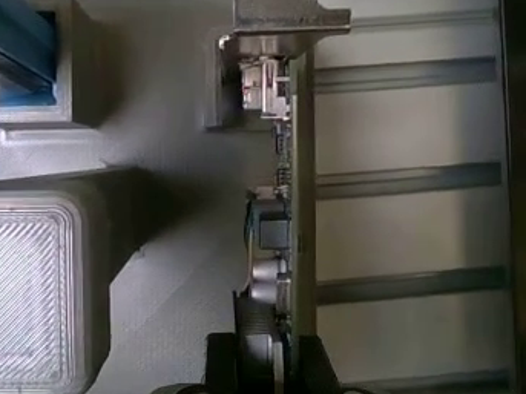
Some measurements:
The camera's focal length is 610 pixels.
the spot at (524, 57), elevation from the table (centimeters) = 2
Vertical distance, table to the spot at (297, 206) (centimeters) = 8
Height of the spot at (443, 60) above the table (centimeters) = 0
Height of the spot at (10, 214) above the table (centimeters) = 14
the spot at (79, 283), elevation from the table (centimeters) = 14
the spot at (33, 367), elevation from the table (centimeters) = 14
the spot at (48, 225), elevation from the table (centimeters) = 14
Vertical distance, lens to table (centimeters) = 22
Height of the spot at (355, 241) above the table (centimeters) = 0
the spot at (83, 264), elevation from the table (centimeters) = 14
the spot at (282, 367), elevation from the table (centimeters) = 8
